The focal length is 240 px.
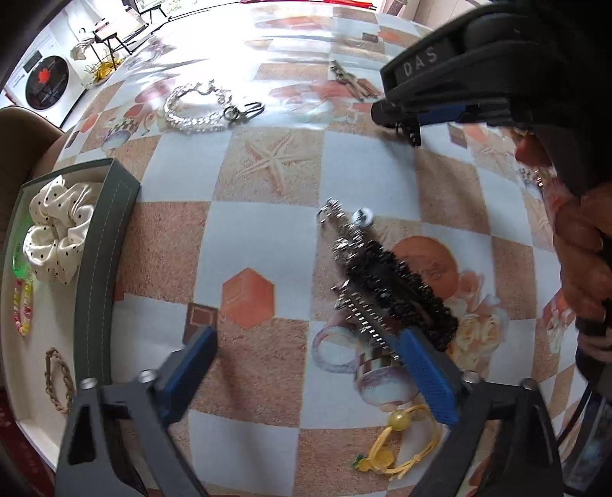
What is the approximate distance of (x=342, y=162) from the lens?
14.4 centimetres

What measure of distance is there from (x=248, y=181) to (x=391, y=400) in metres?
0.158

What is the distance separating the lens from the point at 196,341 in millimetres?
89

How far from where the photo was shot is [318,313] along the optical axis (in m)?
0.124

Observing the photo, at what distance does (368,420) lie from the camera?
0.111 metres

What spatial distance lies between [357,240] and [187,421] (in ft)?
0.487

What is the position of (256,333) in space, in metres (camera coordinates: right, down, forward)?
(-0.028, 0.039, 0.120)

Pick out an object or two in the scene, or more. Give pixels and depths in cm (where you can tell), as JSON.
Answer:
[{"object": "dotted scrunchie", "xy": [57, 233]}, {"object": "yellow cord bracelet", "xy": [398, 447]}, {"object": "black beaded clip", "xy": [398, 294], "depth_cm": 11.9}, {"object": "tray", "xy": [101, 268]}]

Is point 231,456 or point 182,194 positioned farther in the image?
point 182,194

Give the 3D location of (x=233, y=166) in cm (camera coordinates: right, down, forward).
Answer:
(-4.9, -6.2, 14.0)

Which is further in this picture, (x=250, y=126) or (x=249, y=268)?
(x=250, y=126)

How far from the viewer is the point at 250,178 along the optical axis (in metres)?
0.138

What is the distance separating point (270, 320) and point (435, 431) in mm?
132

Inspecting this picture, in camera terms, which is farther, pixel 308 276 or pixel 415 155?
pixel 415 155

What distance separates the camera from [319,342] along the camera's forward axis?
0.120 metres

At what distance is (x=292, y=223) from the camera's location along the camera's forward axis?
13.3 centimetres

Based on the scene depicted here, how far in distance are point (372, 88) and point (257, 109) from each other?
0.344 ft

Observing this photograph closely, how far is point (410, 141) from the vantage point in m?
0.145
